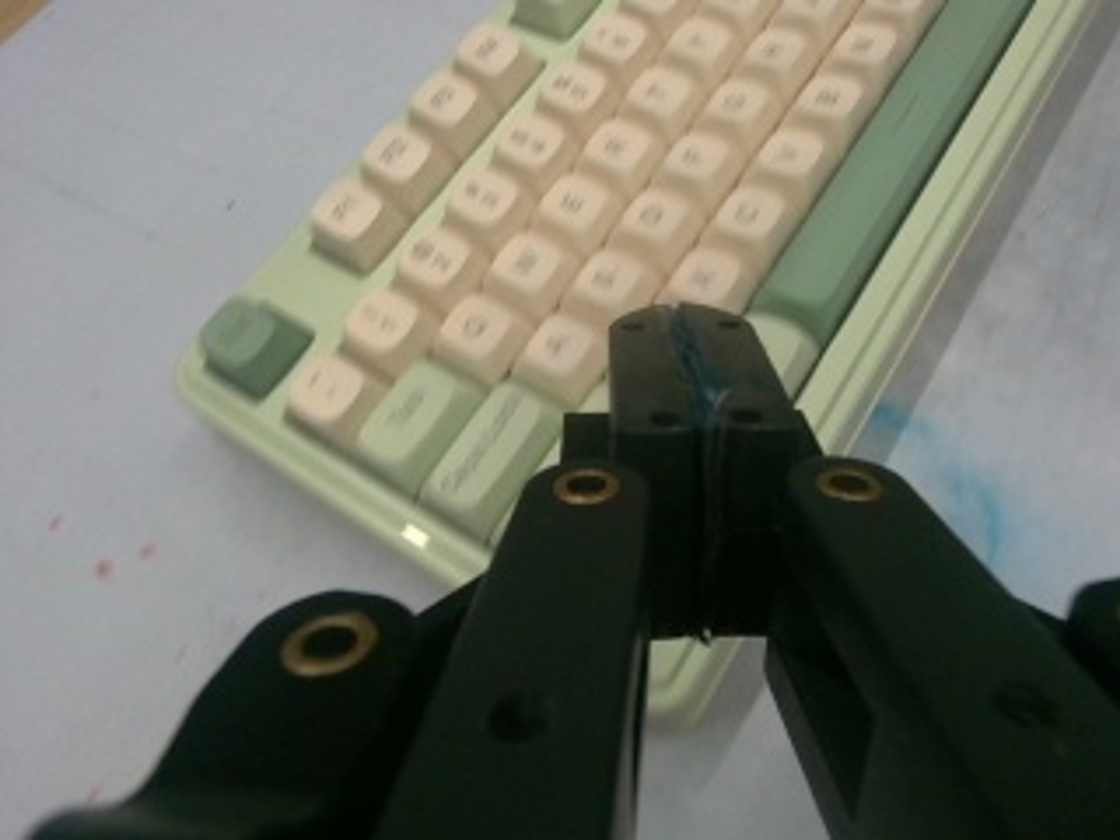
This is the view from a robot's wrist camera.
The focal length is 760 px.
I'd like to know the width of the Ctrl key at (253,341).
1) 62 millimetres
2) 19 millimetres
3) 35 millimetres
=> 2
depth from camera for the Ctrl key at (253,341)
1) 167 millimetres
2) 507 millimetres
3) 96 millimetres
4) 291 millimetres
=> 1
